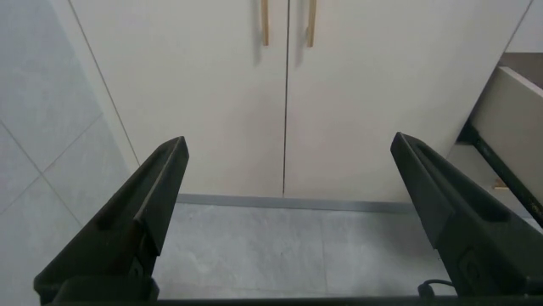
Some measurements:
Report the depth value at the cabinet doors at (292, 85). 58.6 centimeters.
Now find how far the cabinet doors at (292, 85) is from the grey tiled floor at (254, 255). 50.2 centimeters.
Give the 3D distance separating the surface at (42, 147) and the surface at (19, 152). 4.5 centimeters.
